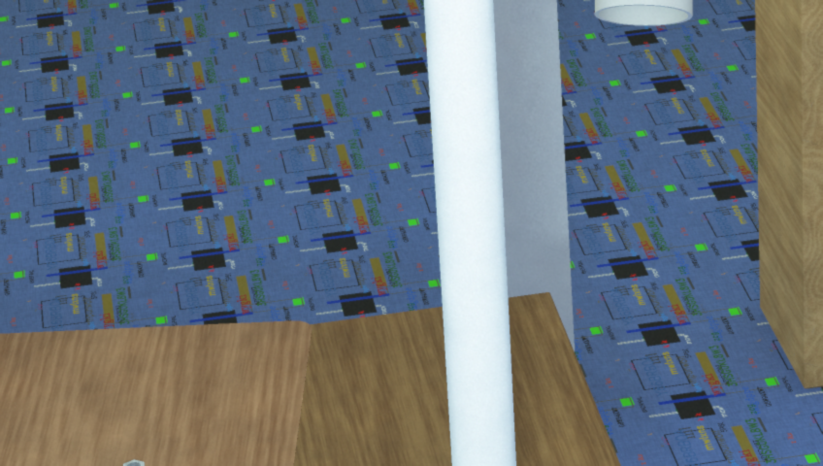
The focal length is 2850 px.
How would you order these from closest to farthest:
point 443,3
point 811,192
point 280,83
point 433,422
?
1. point 443,3
2. point 433,422
3. point 811,192
4. point 280,83

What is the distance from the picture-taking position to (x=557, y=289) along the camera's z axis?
11.819 feet

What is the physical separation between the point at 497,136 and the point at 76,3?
3416mm

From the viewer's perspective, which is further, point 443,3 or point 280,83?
point 280,83

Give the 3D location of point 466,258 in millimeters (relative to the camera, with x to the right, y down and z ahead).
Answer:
(32, 15, 1673)

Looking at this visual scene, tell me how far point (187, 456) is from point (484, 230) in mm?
620

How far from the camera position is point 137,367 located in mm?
2349

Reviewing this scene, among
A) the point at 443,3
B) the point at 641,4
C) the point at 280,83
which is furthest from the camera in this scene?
the point at 280,83

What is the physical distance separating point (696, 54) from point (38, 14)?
3.826ft

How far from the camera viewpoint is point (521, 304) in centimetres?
239.9

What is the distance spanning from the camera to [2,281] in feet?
13.431

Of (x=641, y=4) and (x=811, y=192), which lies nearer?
(x=641, y=4)

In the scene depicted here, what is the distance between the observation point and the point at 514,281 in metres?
3.587

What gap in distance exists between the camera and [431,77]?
163.6 cm

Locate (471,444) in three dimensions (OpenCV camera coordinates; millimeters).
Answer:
(36, 128, 1727)

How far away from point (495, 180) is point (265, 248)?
2481 mm

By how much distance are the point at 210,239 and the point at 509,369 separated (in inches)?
97.29

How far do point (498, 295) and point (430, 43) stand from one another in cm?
16.4

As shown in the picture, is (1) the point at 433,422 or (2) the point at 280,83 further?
(2) the point at 280,83

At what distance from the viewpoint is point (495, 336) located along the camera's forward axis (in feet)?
5.572

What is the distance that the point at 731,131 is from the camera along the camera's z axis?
4.356 m

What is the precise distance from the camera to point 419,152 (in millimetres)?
4367

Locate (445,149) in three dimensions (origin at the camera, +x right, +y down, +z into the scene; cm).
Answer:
(2.0, -4.8, 164.7)
